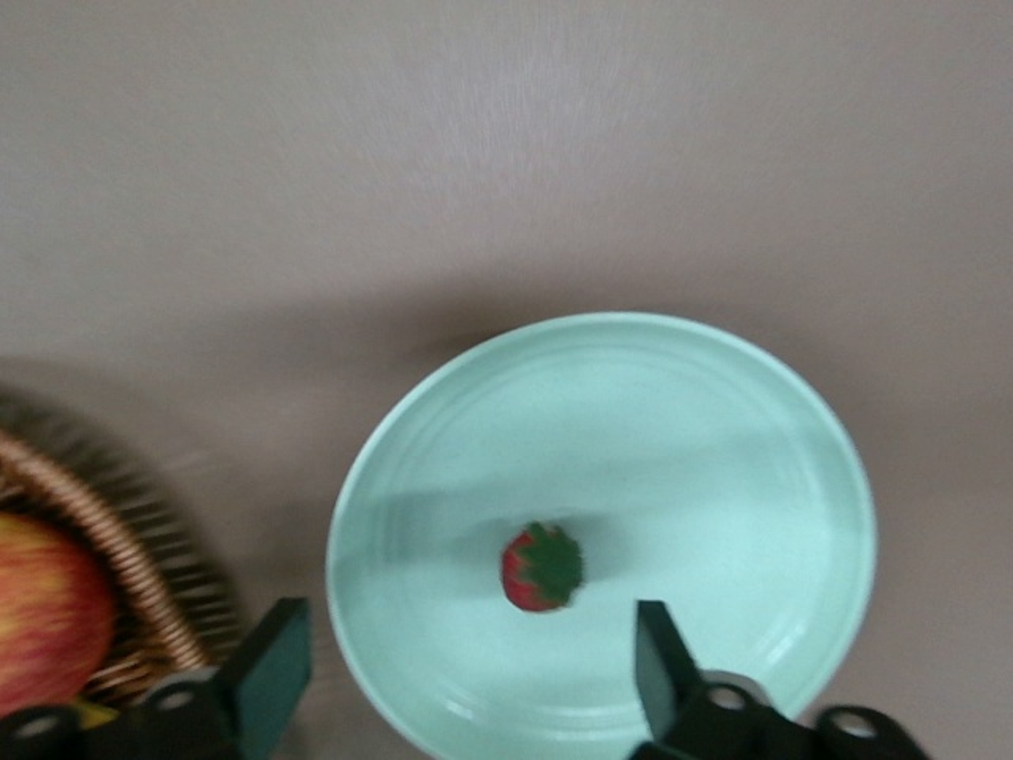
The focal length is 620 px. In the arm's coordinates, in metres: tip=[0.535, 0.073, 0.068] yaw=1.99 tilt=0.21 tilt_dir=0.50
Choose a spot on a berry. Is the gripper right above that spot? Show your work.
Berry: at (542, 567)
Spot straight below the gripper: (480, 496)
Error right in the picture ≈ 0.022 m
Error up in the picture ≈ -0.015 m
Picture right, in the arm's axes = (cos(yaw), sin(yaw)) = (cos(1.99), sin(1.99)) = (-0.407, 0.913)
Picture up, in the arm's axes = (-sin(yaw), cos(yaw)) = (-0.913, -0.407)
Move = error right × picture right + error up × picture up = 0.022 × (-0.407, 0.913) + (-0.015) × (-0.913, -0.407) = (0.005, 0.026) m
New position = tip + move = (0.535, 0.073) + (0.005, 0.026) = (0.540, 0.099) m
Length of the move = √(0.005² + 0.026²) = 0.026 m
Lined up (within 0.02 m)? 0.026 ≥ 0.02, so no
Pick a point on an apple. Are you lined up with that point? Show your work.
Apple: at (48, 610)
Spot straight below the gripper: (480, 496)
Error right in the picture ≈ -0.131 m
Error up in the picture ≈ -0.009 m
Picture right, in the arm's axes = (cos(yaw), sin(yaw)) = (cos(1.99), sin(1.99)) = (-0.407, 0.913)
Picture up, in the arm's axes = (-sin(yaw), cos(yaw)) = (-0.913, -0.407)
Move = error right × picture right + error up × picture up = -0.131 × (-0.407, 0.913) + (-0.009) × (-0.913, -0.407) = (0.062, -0.116) m
New position = tip + move = (0.535, 0.073) + (0.062, -0.116) = (0.597, -0.043) m
Length of the move = √(0.062² + (-0.116)²) = 0.132 m
Lined up (within 0.02 m)? 0.132 ≥ 0.02, so no
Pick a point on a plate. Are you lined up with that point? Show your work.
Plate: at (744, 428)
Spot straight below the gripper: (480, 496)
Error right in the picture ≈ 0.098 m
Error up in the picture ≈ 0.025 m
Picture right, in the arm's axes = (cos(yaw), sin(yaw)) = (cos(1.99), sin(1.99)) = (-0.407, 0.913)
Picture up, in the arm's axes = (-sin(yaw), cos(yaw)) = (-0.913, -0.407)
Move = error right × picture right + error up × picture up = 0.098 × (-0.407, 0.913) + 0.025 × (-0.913, -0.407) = (-0.063, 0.079) m
New position = tip + move = (0.535, 0.073) + (-0.063, 0.079) = (0.472, 0.152) m
Length of the move = √((-0.063)² + 0.079²) = 0.101 m
Lined up (within 0.02 m)? 0.101 ≥ 0.02, so no
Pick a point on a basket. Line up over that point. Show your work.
Basket: at (111, 523)
Spot straight below the gripper: (480, 496)
Error right in the picture ≈ -0.119 m
Error up in the picture ≈ 0.009 m (measured parallel to the ground, though from here the point appears below the landing spot)
Picture right, in the arm's axes = (cos(yaw), sin(yaw)) = (cos(1.99), sin(1.99)) = (-0.407, 0.913)
Picture up, in the arm's axes = (-sin(yaw), cos(yaw)) = (-0.913, -0.407)
Move = error right × picture right + error up × picture up = -0.119 × (-0.407, 0.913) + 0.009 × (-0.913, -0.407) = (0.040, -0.112) m
New position = tip + move = (0.535, 0.073) + (0.040, -0.112) = (0.575, -0.039) m
Length of the move = √(0.040² + (-0.112)²) = 0.119 m
Lined up before the move (within 0.02 m)? 0.119 ≥ 0.02, so no
